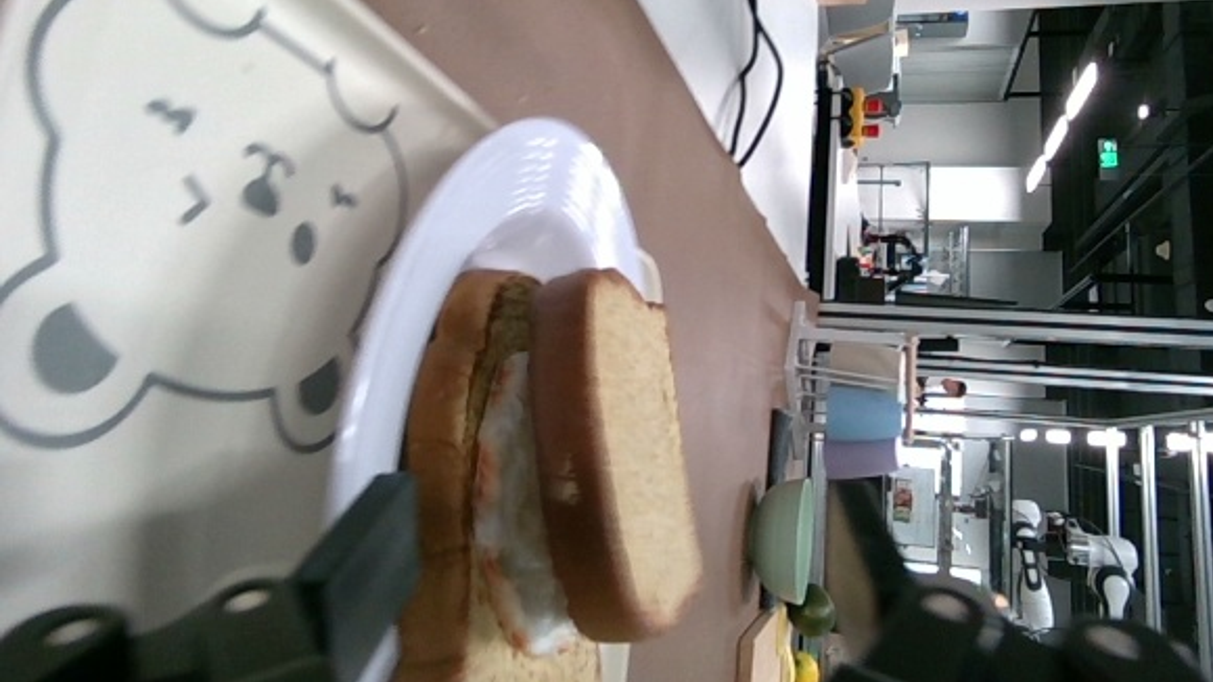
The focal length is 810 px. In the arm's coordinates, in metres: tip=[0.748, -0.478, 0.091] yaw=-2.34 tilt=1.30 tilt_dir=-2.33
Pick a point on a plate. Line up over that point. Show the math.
Plate: pixel (532, 201)
Spot straight below the gripper: (245, 490)
Offset right in the image ≈ 0.098 m
Offset up in the image ≈ 0.063 m
Image right, in the arm's axes = (cos(yaw), sin(yaw)) = (cos(-2.34), sin(-2.34)) = (-0.696, -0.718)
Image up, in the arm's axes = (-sin(yaw), cos(yaw)) = (0.718, -0.696)
Move = offset right × image right + offset up × image up = 0.098 × (-0.696, -0.718) + 0.063 × (0.718, -0.696) = (-0.023, -0.114) m
Target = tip + move = (0.748, -0.478) + (-0.023, -0.114) = (0.725, -0.592) m
Length of the move = √((-0.023)² + (-0.114)²) = 0.116 m
Already lined up (within 0.02 m)? 0.116 ≥ 0.02, so no
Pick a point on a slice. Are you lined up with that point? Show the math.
Slice: pixel (615, 498)
Spot straight below the gripper: (245, 490)
Offset right in the image ≈ 0.039 m
Offset up in the image ≈ -0.010 m
Image right, in the arm's axes = (cos(yaw), sin(yaw)) = (cos(-2.34), sin(-2.34)) = (-0.696, -0.718)
Image up, in the arm's axes = (-sin(yaw), cos(yaw)) = (0.718, -0.696)
Move = offset right × image right + offset up × image up = 0.039 × (-0.696, -0.718) + (-0.010) × (0.718, -0.696) = (-0.034, -0.021) m
Target = tip + move = (0.748, -0.478) + (-0.034, -0.021) = (0.714, -0.499) m
Length of the move = √((-0.034)² + (-0.021)²) = 0.040 m
Lined up (within 0.02 m)? 0.040 ≥ 0.02, so no
